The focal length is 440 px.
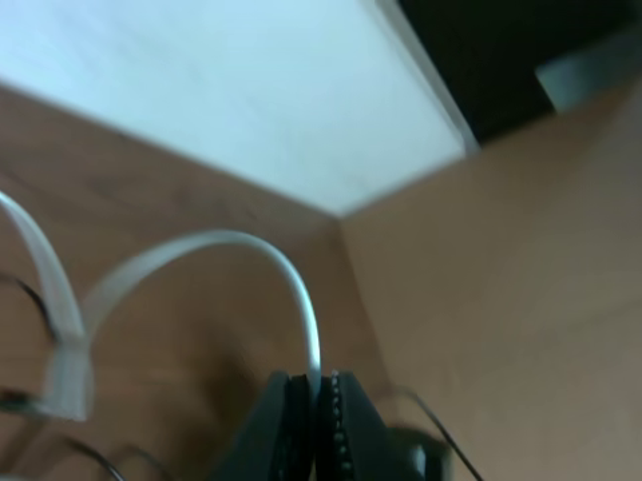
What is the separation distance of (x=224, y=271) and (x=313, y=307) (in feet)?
0.79

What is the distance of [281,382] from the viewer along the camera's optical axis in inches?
3.32

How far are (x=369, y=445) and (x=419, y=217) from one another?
101.1 centimetres

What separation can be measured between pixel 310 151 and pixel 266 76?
0.22 metres

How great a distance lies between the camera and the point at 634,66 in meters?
0.88

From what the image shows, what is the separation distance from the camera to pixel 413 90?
0.71 m

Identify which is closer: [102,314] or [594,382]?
[102,314]

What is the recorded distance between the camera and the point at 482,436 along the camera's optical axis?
905mm

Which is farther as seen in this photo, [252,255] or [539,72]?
[539,72]

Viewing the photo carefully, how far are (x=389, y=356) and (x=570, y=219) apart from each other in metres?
0.49

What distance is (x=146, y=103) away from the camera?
0.54 m

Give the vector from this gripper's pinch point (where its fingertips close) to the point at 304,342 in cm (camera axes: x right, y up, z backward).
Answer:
(-2.8, -15.0, -68.5)

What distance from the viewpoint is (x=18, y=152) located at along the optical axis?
1.483 ft

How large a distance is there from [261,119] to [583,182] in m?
0.67

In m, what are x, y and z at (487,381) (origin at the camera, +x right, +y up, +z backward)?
(0.351, -0.297, -0.917)

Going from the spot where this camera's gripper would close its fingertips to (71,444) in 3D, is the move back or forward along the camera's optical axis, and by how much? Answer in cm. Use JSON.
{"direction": "forward", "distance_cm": 28.7}

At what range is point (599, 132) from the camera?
0.89 meters

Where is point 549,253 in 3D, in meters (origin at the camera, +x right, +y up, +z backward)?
(0.469, -0.026, -0.898)

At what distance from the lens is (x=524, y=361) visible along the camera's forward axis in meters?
0.89

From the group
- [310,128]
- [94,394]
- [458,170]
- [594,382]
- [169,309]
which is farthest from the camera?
[458,170]

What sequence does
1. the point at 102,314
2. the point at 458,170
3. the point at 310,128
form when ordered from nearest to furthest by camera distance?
the point at 102,314, the point at 310,128, the point at 458,170

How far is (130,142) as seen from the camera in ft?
1.98

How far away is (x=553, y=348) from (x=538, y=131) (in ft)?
1.50

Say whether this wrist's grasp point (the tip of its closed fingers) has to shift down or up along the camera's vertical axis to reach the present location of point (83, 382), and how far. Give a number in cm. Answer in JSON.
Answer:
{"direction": "down", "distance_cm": 10.4}

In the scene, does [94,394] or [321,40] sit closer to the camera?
[94,394]

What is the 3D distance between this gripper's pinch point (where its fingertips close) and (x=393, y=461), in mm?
38

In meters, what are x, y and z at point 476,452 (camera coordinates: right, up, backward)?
(0.325, -0.443, -0.906)
